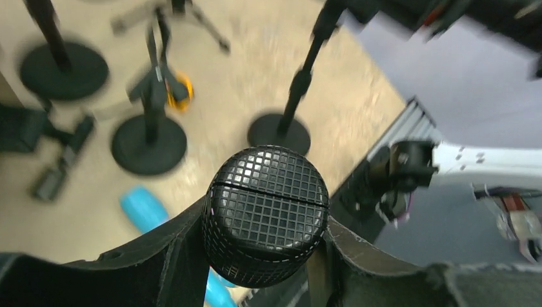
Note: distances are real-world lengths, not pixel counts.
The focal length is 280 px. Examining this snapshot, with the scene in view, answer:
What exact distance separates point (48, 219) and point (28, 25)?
296 millimetres

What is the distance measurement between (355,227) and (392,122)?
0.304 meters

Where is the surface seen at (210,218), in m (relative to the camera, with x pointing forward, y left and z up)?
(0.087, 0.019, -0.020)

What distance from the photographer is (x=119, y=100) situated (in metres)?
0.439

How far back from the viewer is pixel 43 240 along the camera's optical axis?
13.75 inches

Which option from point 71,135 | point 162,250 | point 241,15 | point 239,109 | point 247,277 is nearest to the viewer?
point 162,250

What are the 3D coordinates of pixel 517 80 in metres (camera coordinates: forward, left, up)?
(0.562, -0.512, 0.150)

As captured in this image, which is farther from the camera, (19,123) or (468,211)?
(468,211)

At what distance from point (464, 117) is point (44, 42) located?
2.806ft

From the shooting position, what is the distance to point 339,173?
0.570 metres

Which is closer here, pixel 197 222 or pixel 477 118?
pixel 197 222

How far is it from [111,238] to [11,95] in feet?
0.709

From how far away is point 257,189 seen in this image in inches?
3.43

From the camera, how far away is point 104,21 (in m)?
0.470

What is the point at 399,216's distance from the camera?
0.571m

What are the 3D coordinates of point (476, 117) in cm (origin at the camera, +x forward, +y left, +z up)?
(65.2, -49.4, 8.8)

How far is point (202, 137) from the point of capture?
47.6cm

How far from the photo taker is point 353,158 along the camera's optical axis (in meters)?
0.598

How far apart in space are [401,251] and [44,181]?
616 mm

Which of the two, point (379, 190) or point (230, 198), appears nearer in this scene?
point (230, 198)

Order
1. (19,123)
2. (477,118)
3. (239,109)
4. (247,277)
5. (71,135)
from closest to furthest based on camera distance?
(247,277)
(19,123)
(71,135)
(239,109)
(477,118)

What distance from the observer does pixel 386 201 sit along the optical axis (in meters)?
0.559

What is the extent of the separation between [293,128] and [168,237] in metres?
0.411
